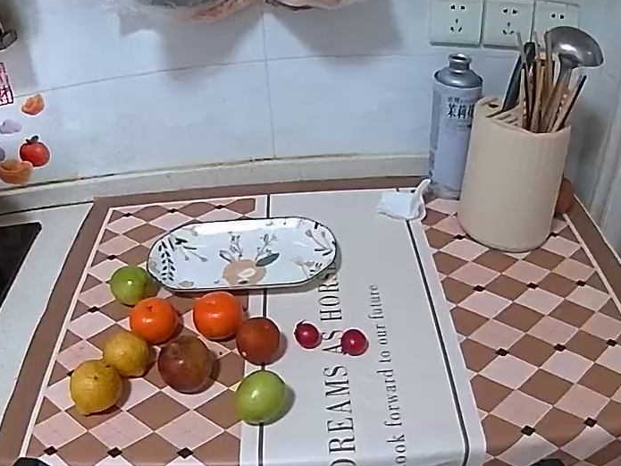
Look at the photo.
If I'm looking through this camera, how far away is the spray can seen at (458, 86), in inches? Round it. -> 31 inches
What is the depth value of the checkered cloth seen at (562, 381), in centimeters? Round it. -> 62 centimeters
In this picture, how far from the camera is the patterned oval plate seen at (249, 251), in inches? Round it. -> 32 inches
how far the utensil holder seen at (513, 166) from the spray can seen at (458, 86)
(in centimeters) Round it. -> 17 centimeters
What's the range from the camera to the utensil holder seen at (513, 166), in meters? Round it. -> 0.71 meters
